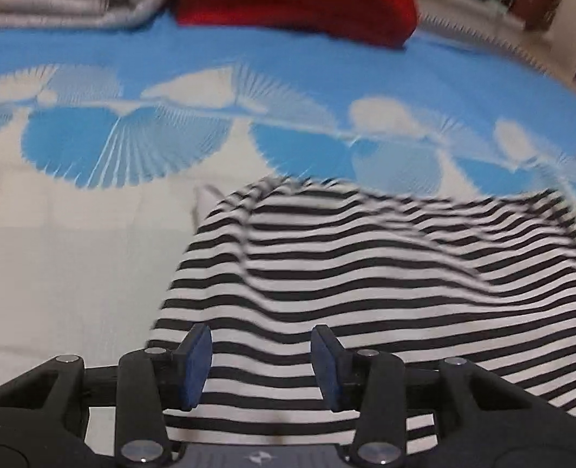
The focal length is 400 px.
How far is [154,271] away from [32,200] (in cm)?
15.9

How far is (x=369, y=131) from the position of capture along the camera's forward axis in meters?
0.560

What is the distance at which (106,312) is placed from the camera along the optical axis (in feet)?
0.917

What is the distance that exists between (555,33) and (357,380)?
1.990 metres

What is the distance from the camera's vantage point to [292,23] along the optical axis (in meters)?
0.835

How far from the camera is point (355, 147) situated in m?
0.521

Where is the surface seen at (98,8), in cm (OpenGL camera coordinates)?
(-38.4, 47.0, -67.1)

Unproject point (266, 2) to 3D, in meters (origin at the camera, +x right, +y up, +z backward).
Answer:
(-0.041, 0.511, -0.787)

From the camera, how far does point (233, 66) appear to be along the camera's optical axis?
627 millimetres

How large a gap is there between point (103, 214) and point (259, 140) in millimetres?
216

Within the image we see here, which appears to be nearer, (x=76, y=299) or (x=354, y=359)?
(x=354, y=359)

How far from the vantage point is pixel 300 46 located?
77.2 cm

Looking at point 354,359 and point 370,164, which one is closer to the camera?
point 354,359

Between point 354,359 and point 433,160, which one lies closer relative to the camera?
point 354,359

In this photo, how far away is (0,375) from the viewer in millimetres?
220

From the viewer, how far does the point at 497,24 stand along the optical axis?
1362 millimetres

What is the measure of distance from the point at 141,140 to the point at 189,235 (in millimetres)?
161
